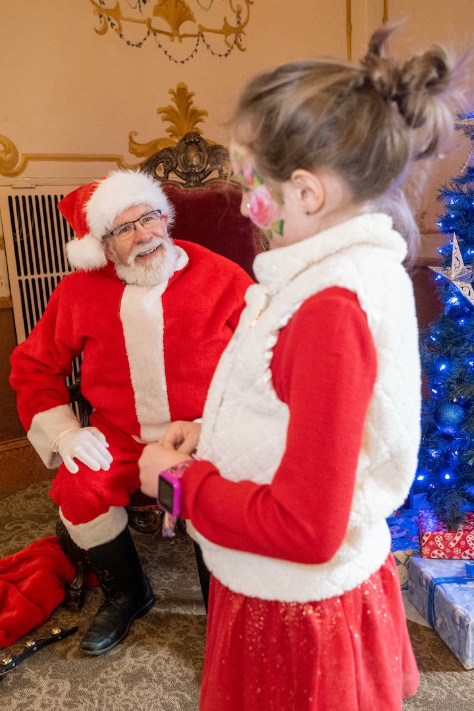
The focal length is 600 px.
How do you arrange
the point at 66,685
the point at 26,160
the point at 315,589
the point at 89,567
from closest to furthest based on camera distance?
the point at 315,589, the point at 66,685, the point at 89,567, the point at 26,160

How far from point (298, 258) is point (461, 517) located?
5.23 ft

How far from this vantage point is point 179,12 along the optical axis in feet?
10.2

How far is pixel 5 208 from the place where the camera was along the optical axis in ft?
9.29

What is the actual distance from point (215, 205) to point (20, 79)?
3.86ft

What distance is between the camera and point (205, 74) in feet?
10.6

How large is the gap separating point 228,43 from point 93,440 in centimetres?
242

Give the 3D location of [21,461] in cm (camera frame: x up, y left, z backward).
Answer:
(-54, 110, -308)

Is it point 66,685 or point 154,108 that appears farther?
point 154,108

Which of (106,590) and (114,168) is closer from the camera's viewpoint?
(106,590)

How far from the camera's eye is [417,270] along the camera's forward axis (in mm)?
3012

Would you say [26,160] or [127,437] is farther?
[26,160]

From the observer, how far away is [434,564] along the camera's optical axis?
202cm

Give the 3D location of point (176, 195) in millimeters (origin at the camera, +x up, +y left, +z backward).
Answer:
(641, 241, -2416)

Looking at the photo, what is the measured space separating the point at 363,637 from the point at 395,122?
0.68 meters

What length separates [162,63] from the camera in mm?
3105

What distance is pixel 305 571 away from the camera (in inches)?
31.6

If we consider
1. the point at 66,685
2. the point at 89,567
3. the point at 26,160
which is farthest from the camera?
the point at 26,160

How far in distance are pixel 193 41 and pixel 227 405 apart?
9.58 feet

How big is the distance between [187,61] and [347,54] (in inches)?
42.7

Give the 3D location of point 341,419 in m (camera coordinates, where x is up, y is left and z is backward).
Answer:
(-0.07, -0.11, -0.63)

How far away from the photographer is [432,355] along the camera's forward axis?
6.63 ft

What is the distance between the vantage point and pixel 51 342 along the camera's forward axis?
212 cm
